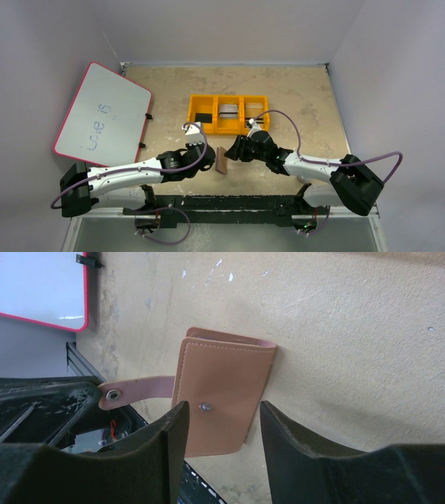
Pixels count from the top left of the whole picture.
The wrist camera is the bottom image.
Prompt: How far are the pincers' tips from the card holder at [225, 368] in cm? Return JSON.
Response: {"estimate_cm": 3.4}

